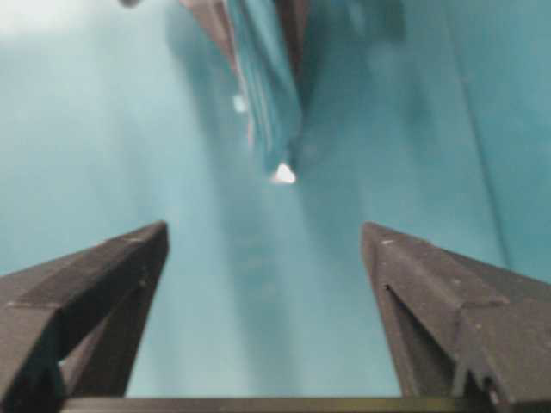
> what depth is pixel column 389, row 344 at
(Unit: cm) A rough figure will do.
Depth: 13 centimeters.
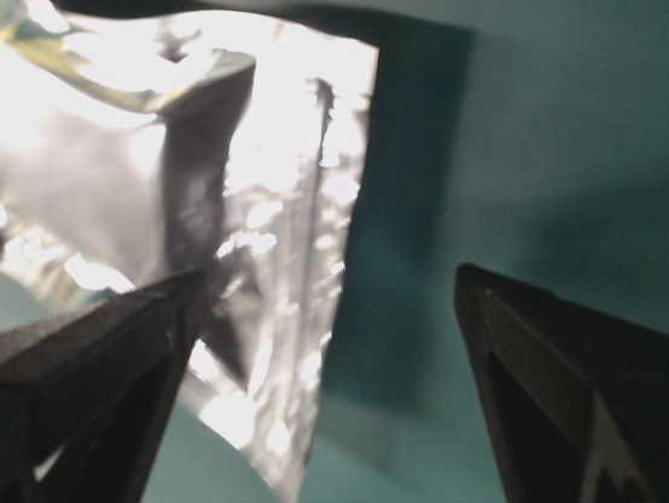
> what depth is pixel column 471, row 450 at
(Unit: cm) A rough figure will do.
Depth: 19 centimeters.
